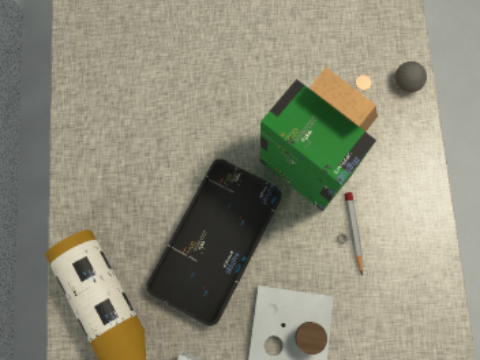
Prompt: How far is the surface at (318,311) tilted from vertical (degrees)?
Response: 90

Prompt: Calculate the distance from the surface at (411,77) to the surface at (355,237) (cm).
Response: 22.7

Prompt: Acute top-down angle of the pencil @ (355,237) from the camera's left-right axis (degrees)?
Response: 83

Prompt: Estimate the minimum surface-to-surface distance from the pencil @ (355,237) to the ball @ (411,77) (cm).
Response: 15.8

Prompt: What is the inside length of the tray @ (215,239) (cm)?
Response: 18.8

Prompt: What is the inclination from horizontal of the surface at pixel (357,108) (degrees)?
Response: 17

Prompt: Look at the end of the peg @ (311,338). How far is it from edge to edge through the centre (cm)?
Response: 3.7

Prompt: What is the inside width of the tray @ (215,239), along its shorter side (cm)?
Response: 9.4

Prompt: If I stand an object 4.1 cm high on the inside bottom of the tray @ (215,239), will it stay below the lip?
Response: no

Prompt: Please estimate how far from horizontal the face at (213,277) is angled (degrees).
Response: 0

